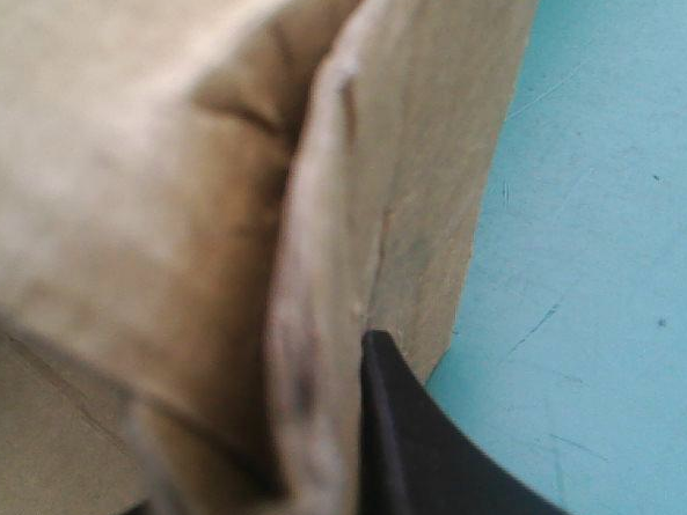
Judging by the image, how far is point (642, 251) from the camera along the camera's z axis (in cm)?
21.4

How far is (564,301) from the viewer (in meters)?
0.21

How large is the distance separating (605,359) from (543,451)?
0.127ft

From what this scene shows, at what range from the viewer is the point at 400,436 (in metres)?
0.08

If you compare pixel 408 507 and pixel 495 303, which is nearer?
pixel 408 507

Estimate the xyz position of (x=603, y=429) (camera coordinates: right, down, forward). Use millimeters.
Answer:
(86, 57, 195)

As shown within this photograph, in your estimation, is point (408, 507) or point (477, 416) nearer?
point (408, 507)

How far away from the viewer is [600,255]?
0.710ft

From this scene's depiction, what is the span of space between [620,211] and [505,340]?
0.223 ft

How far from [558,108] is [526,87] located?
17 millimetres

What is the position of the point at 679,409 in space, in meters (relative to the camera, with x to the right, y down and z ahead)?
(0.110, 0.049, 0.194)

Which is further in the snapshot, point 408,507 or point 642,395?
point 642,395

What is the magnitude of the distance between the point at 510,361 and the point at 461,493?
0.15m

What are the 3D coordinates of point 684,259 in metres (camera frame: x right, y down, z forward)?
(0.123, 0.001, 0.211)

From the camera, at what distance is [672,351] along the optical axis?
20.0 centimetres

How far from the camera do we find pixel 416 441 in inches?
3.17

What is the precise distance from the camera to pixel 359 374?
10.4 cm

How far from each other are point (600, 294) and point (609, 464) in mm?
57

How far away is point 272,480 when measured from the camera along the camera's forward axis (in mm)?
70

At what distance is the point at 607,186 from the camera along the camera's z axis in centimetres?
22.6
